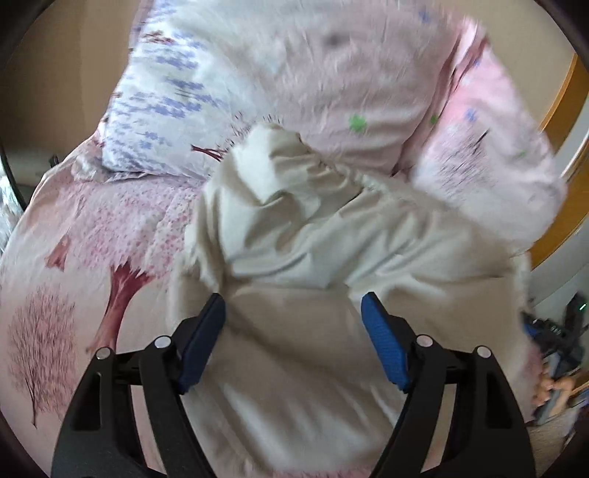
Looking at the surface at (158,278) and the surface at (315,126), the camera sits closer to the surface at (158,278).
The estimated depth of the surface at (374,109) from the camera is 213 mm.
Out of the surface at (472,161) and the surface at (297,92), closest to the camera is the surface at (297,92).
The real-world distance between the surface at (136,191) and the surface at (374,109) is approximately 291 mm.
The Euclidean distance from the surface at (297,92) to the surface at (315,126) measures 41 mm.
